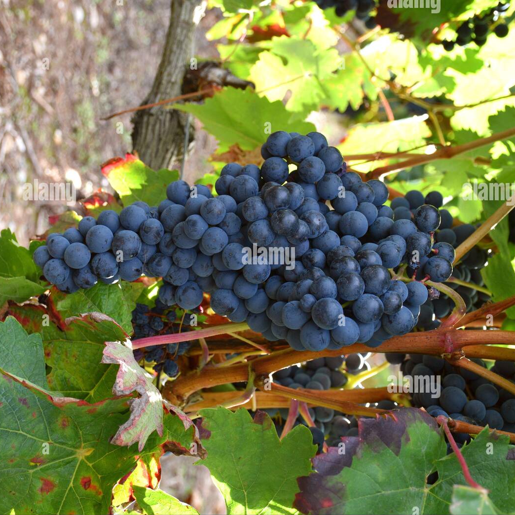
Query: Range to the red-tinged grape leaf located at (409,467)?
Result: Roughly 41.4 centimeters.
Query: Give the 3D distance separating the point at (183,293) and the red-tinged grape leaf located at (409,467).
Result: The distance is about 13.8 centimeters.
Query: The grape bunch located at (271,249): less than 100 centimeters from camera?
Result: yes
